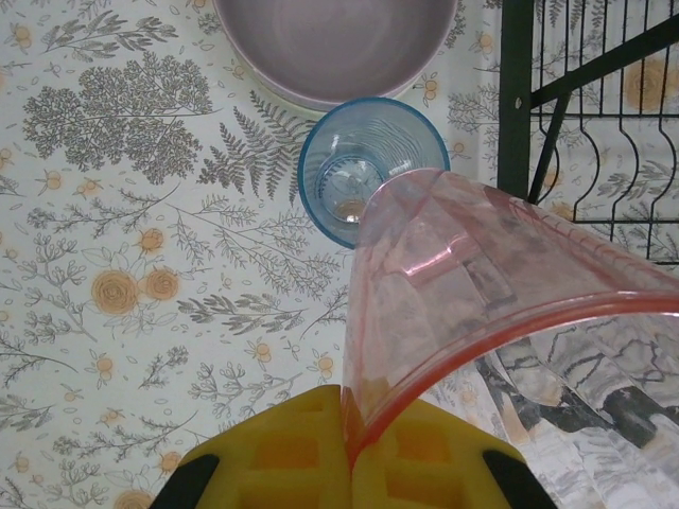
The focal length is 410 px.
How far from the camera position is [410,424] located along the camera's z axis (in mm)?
73

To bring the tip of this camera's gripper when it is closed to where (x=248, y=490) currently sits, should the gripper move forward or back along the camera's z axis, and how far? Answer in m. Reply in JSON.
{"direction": "back", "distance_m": 0.034}

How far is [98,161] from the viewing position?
1.132 ft

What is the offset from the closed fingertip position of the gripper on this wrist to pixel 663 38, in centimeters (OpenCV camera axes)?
(14.3, -13.2, 9.1)

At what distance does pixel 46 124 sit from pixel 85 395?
235mm

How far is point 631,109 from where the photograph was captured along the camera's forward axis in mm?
369

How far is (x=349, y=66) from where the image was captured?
1.042 feet

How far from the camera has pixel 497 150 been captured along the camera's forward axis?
366 mm

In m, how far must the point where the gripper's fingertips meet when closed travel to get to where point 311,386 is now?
0.295

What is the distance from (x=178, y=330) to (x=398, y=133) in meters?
0.258

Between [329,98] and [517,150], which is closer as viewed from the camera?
[329,98]

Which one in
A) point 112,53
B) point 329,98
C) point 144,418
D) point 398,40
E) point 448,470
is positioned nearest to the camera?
point 448,470

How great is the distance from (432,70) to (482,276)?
329 millimetres

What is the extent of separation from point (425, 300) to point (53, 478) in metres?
0.446

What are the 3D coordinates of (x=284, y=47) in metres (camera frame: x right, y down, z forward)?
(-0.045, -0.159, 0.314)

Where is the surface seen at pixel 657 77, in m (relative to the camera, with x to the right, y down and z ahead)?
(0.282, -0.159, 0.367)

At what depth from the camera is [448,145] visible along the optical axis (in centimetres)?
36.2

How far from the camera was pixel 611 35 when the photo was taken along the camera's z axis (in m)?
0.361

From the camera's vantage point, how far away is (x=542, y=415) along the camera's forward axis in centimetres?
11.3

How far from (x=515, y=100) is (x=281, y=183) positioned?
0.197 meters

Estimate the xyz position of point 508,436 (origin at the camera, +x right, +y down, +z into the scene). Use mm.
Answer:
(46, 50, 113)

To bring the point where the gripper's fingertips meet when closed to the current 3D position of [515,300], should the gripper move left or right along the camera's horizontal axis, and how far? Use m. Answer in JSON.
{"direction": "right", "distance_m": 0.025}

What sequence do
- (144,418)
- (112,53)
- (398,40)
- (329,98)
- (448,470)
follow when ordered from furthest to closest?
(144,418) → (112,53) → (398,40) → (329,98) → (448,470)

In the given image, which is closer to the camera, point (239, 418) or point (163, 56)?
point (163, 56)

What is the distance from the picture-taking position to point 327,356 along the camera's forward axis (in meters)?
0.374

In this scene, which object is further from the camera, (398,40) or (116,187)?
(116,187)

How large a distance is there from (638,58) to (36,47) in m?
0.422
